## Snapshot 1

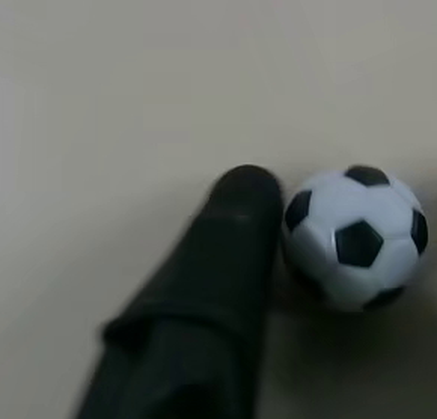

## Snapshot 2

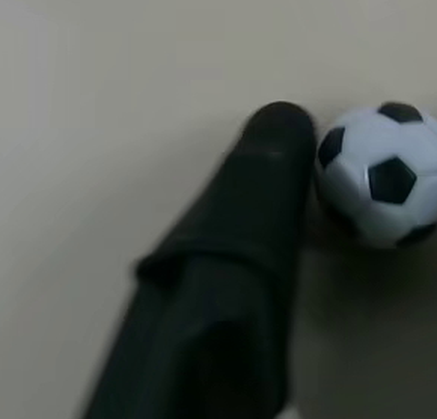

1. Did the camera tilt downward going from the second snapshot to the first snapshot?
No.
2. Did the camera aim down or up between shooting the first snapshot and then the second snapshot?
Down.
